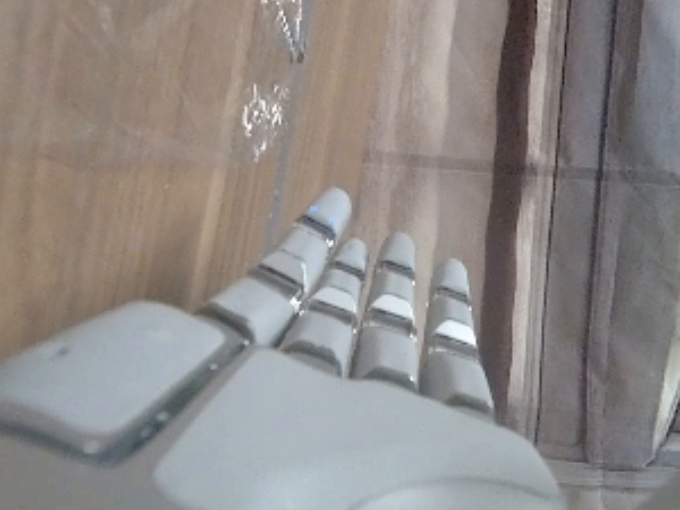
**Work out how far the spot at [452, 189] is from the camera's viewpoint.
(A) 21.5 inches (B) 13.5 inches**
(A) 21.5 inches

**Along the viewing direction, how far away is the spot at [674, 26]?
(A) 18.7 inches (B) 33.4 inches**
(A) 18.7 inches

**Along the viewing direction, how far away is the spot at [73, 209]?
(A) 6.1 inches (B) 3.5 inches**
(A) 6.1 inches

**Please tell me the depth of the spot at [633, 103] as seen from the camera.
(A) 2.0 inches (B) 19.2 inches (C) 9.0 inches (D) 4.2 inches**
(B) 19.2 inches

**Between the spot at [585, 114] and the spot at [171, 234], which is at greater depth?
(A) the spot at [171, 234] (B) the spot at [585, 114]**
(B) the spot at [585, 114]

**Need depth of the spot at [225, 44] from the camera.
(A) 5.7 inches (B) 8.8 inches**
(B) 8.8 inches

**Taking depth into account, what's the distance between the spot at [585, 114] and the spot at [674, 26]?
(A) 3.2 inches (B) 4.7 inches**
(B) 4.7 inches

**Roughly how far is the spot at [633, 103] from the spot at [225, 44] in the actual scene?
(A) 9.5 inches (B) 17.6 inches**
(B) 17.6 inches

